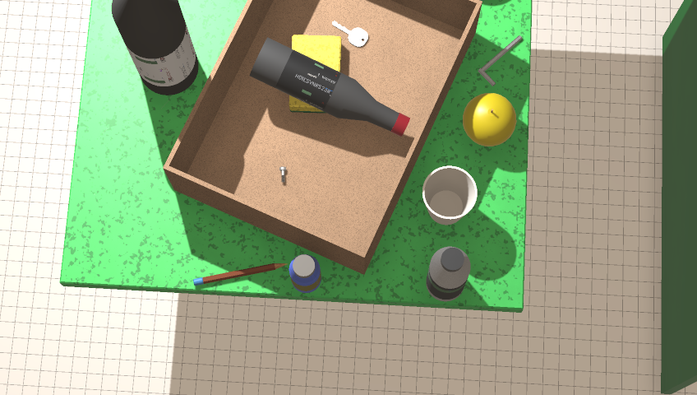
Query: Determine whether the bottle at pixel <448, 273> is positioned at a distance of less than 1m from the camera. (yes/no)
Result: no
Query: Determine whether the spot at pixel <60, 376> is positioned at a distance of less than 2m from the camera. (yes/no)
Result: no
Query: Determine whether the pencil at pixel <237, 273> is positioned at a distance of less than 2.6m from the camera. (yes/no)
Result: yes
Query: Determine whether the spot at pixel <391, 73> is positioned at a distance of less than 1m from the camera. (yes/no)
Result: no
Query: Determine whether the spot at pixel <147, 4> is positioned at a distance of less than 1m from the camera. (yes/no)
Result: no
